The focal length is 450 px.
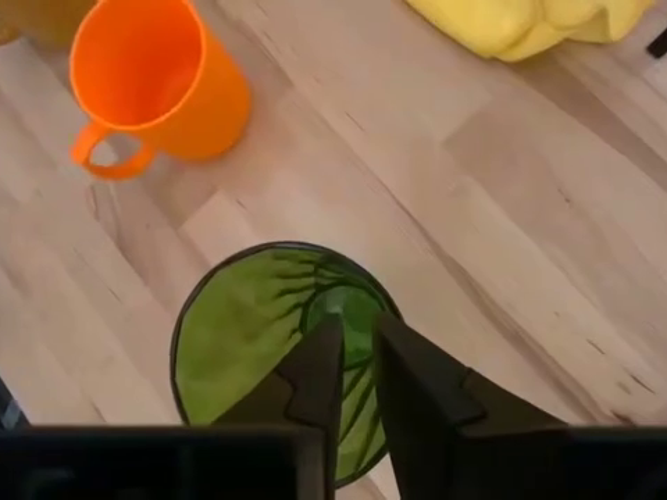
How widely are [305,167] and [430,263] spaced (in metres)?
0.11

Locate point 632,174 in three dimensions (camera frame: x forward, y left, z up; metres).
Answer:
(0.290, -0.190, 0.048)

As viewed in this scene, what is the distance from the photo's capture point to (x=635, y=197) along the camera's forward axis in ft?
0.95

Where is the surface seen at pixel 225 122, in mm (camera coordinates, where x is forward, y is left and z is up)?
(298, 72, 84)

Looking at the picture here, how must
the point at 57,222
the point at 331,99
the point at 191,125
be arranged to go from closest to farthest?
1. the point at 191,125
2. the point at 331,99
3. the point at 57,222

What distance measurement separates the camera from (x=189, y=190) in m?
0.34

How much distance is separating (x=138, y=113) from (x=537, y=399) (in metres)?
0.33

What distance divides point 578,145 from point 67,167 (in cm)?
37.9

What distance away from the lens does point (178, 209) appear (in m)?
0.34

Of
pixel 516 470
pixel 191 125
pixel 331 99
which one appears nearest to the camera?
pixel 516 470

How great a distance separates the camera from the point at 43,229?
14.11 inches

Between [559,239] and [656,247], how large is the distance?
57 mm

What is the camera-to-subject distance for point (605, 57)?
29.7 centimetres

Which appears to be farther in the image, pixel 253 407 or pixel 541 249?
pixel 541 249

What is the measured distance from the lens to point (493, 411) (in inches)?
2.47

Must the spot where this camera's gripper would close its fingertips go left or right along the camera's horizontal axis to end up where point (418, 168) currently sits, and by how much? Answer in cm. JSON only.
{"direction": "right", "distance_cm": 5.1}

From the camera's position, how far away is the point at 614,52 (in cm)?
29.7

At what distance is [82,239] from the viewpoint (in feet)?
1.15

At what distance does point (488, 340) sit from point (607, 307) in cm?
7.6

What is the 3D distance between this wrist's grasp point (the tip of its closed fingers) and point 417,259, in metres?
0.21

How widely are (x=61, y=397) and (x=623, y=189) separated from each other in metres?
0.43

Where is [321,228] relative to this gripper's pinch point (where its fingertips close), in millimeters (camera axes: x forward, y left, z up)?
(211, 16, 34)

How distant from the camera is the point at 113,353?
1.121 feet

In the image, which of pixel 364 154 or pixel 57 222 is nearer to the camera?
pixel 364 154

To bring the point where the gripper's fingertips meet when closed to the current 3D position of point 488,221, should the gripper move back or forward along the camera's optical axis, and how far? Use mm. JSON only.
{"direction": "forward", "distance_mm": 193}

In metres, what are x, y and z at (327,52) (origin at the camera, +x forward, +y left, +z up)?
(0.328, 0.005, 0.143)

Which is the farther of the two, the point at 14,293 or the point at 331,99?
the point at 14,293
